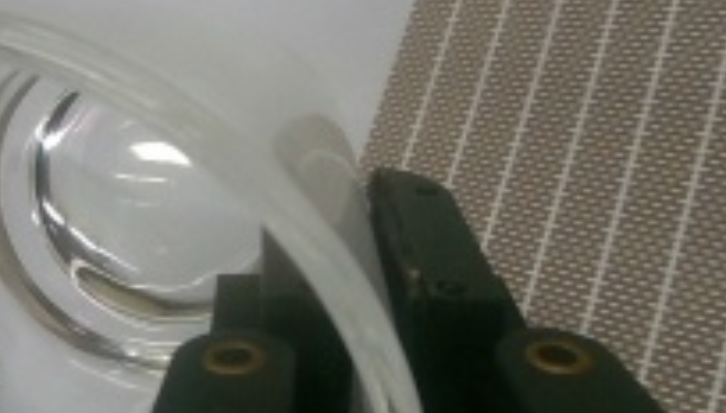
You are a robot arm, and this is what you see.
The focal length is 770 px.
**What depth would a depth sensor at the camera report for the point at (418, 19)? Answer in a sentence.**
I'd say 20.6 cm.

**What depth would a depth sensor at the camera report for the point at (222, 19)? Answer in a sentence.**
I'd say 23.5 cm.

**What depth would a depth sensor at the camera report for the point at (578, 368)? Answer in a sentence.**
I'd say 7.2 cm.

**What depth would a depth sensor at the camera report for the point at (556, 183)? Answer in a sentence.**
I'd say 17.8 cm.

